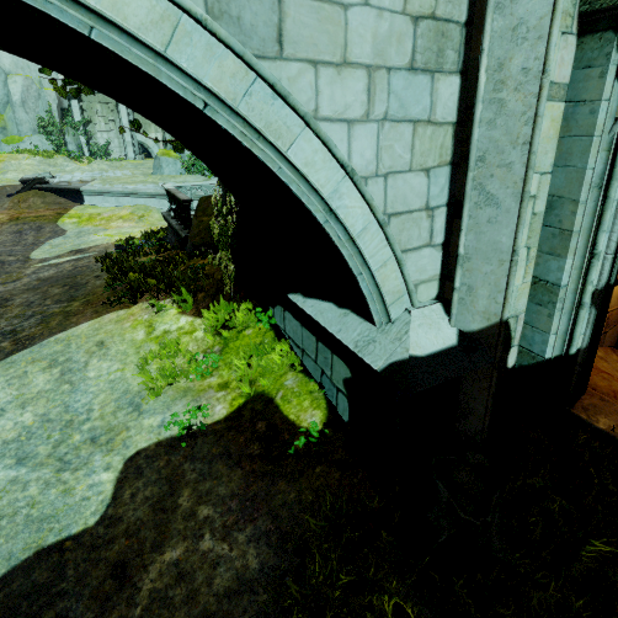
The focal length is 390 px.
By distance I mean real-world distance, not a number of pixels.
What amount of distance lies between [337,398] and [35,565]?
363cm

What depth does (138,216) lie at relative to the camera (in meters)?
17.7

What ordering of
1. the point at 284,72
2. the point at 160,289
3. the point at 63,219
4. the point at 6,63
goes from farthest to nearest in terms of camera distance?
the point at 6,63
the point at 63,219
the point at 160,289
the point at 284,72

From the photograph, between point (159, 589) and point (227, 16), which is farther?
point (159, 589)

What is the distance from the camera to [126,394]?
649 centimetres

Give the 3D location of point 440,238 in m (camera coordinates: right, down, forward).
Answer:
(1.46, -0.80, 4.24)

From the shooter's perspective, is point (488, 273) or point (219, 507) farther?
point (219, 507)

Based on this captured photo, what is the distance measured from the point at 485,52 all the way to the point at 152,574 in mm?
5852

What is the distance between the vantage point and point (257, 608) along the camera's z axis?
3887 millimetres

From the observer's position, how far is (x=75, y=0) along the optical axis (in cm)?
223

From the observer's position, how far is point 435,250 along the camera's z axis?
428 cm

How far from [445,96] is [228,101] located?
2144mm

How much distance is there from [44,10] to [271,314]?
5237 millimetres

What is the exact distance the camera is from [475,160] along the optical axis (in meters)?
3.58

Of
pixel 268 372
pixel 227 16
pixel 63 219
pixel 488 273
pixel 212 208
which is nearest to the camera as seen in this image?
pixel 227 16

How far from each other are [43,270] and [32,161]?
2054 centimetres

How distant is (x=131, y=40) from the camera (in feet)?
7.98

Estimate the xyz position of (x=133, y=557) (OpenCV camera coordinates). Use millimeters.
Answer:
(-1799, 2539, 4403)

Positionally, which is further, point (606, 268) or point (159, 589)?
point (606, 268)

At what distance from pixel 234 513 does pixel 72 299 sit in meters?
7.19

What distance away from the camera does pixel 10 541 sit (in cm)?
462

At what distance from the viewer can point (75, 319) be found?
8426mm

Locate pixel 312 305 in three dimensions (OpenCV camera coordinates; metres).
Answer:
(0.06, -0.07, 5.43)
